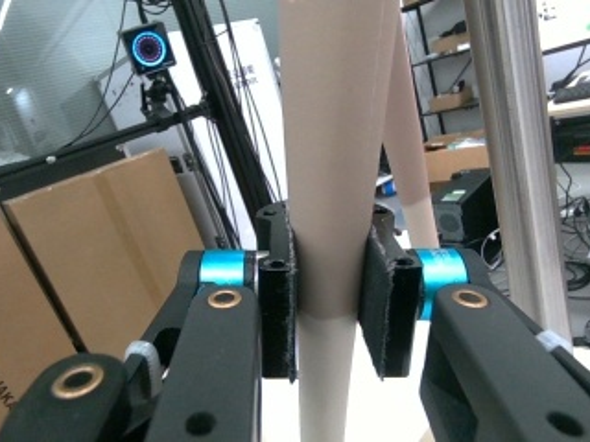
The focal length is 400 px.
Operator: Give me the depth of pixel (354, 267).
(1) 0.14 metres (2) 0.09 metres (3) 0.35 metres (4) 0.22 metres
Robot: 2
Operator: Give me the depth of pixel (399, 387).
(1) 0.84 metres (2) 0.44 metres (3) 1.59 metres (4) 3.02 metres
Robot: 2
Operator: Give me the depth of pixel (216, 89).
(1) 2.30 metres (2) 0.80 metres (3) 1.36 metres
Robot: 3
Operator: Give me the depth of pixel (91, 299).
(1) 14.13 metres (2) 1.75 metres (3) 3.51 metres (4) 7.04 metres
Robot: 2
